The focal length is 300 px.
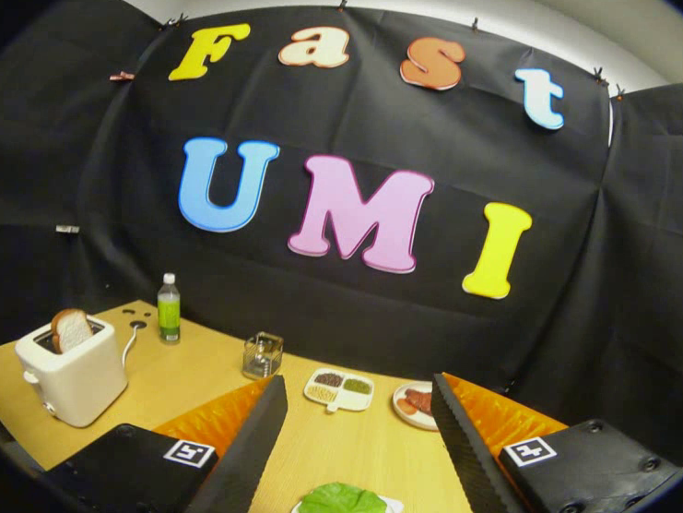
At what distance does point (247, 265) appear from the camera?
849 millimetres

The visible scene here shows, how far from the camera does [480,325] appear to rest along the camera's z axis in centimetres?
80.2

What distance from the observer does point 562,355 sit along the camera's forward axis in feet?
2.363

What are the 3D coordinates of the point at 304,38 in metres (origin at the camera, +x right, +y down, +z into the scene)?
(-0.146, -0.837, 0.753)

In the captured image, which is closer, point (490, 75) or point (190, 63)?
point (490, 75)

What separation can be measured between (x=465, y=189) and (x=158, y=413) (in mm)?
947

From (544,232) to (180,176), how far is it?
114.5 centimetres

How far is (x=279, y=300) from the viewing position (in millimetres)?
850

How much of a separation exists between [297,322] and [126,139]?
1.009 metres

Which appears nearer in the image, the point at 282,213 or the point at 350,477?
the point at 350,477

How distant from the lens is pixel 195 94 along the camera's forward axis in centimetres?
80.9

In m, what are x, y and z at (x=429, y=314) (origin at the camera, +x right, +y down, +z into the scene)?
(0.244, 0.187, 0.811)

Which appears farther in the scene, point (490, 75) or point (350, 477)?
point (490, 75)

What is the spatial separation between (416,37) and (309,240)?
843 millimetres

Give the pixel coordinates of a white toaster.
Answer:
(73, 370)

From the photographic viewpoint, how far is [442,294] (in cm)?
80.1

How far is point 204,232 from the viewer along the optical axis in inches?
33.63

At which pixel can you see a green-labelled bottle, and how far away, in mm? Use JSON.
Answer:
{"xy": [170, 309], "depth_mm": 686}

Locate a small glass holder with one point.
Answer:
[263,356]

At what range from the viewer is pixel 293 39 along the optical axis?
2.476 feet
